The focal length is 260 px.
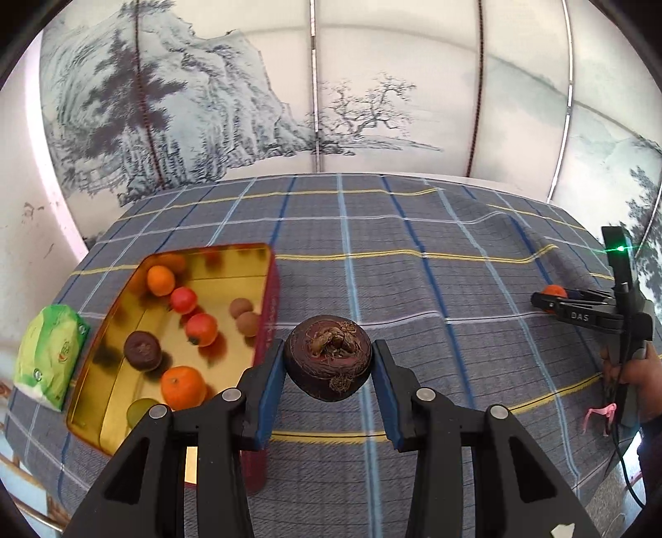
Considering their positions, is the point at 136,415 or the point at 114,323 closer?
the point at 136,415

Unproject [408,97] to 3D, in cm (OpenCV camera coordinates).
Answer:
(22.3, -51.7, 55.6)

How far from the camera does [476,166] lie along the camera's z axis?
2.234ft

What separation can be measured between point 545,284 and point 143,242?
26.97 inches

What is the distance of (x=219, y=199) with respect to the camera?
496 millimetres

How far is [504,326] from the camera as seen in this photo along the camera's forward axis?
23.2cm

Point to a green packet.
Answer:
(49, 352)

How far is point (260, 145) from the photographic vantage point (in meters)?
0.63

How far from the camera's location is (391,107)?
58.2 cm

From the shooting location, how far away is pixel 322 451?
15.6 cm

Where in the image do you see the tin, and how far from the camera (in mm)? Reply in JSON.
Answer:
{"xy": [265, 315], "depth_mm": 203}

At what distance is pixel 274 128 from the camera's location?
1.988 feet

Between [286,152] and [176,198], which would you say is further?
[286,152]

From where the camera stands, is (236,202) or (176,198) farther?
(176,198)

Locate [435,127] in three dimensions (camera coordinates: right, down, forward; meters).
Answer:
(0.316, -0.458, 0.610)

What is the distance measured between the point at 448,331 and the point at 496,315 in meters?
0.07

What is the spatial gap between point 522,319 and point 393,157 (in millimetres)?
610

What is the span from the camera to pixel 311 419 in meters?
0.18

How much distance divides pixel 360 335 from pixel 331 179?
508 millimetres
